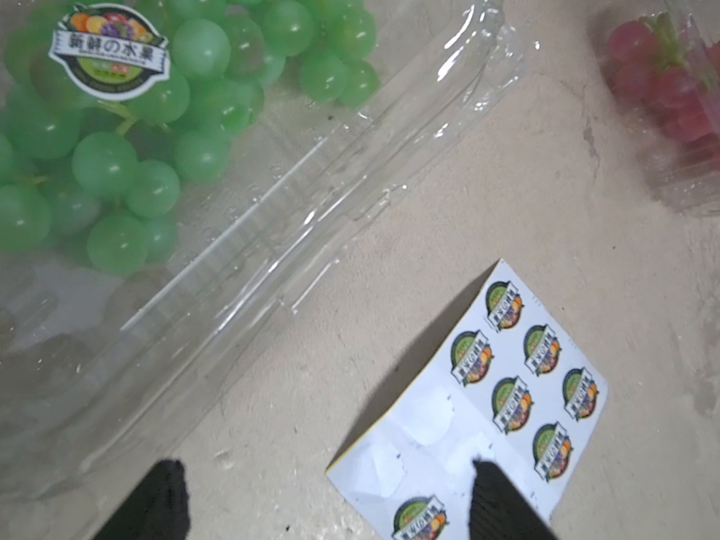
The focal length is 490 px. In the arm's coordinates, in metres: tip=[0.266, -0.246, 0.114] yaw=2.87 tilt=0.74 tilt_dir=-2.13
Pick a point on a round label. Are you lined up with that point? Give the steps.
Round label: pixel (111, 52)
Where the gripper would land if lowered straight down: (269, 413)
Gap right in the picture ≈ -0.049 m
Gap up in the picture ≈ 0.086 m
Picture right, in the arm's axes = (cos(yaw), sin(yaw)) = (cos(2.87), sin(2.87)) = (-0.963, 0.268)
Picture up, in the arm's axes = (-sin(yaw), cos(yaw)) = (-0.268, -0.963)
Move = gap right * picture right + gap up * picture up = -0.049 * (-0.963, 0.268) + 0.086 * (-0.268, -0.963) = (0.024, -0.096) m
Target = tip + move = (0.266, -0.246) + (0.024, -0.096) = (0.290, -0.342) m
Distance to move = sqrt(0.024^2 + (-0.096)^2) = 0.099 m
Lined up (within 0.02 m)? 0.099 >= 0.02, so no
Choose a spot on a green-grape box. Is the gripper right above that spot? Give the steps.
Green-grape box: pixel (297, 210)
Where the gripper would land if lowered straight down: (269, 413)
Gap right in the picture ≈ 0.009 m
Gap up in the picture ≈ 0.073 m
Picture right, in the arm's axes = (cos(yaw), sin(yaw)) = (cos(2.87), sin(2.87)) = (-0.963, 0.268)
Picture up, in the arm's axes = (-sin(yaw), cos(yaw)) = (-0.268, -0.963)
Move = gap right * picture right + gap up * picture up = 0.009 * (-0.963, 0.268) + 0.073 * (-0.268, -0.963) = (-0.028, -0.068) m
Target = tip + move = (0.266, -0.246) + (-0.028, -0.068) = (0.238, -0.314) m
Distance to move = sqrt((-0.028)^2 + (-0.068)^2) = 0.074 m
Lined up (within 0.02 m)? 0.074 >= 0.02, so no
